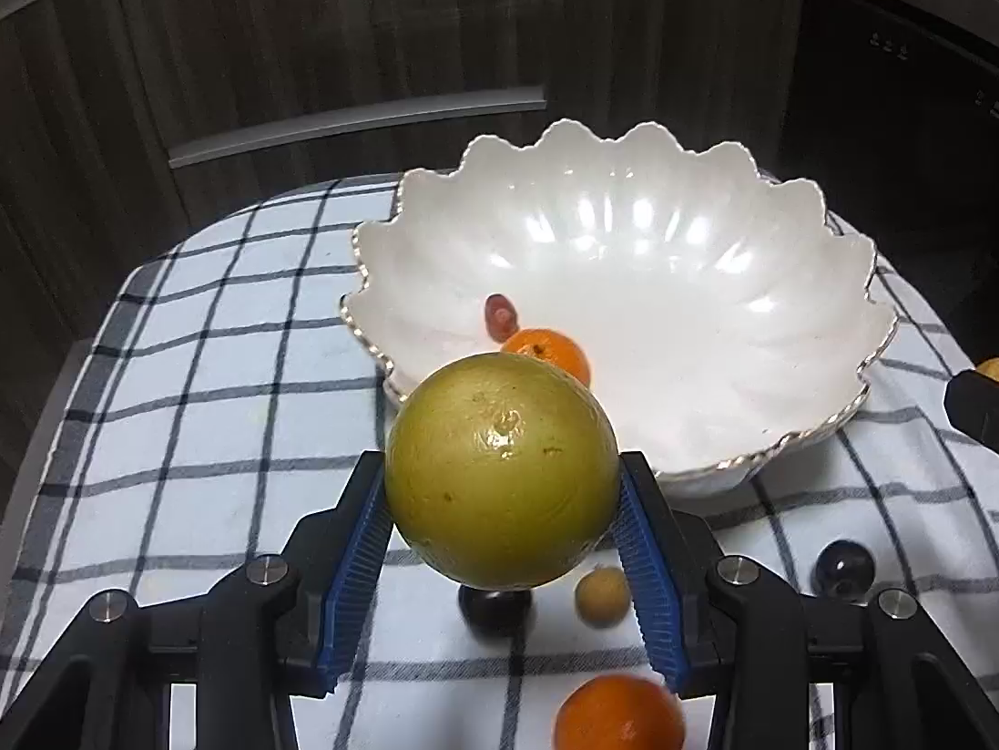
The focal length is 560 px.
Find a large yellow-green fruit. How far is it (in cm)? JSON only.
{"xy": [504, 470], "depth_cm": 8.9}
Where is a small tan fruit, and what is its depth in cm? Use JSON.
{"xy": [604, 598], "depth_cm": 19.2}
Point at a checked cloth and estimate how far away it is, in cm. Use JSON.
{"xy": [189, 414], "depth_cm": 28.5}
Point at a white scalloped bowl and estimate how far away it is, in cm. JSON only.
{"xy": [690, 250], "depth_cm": 35.6}
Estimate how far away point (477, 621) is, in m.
0.190
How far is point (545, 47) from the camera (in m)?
0.727
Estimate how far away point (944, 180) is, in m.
0.486
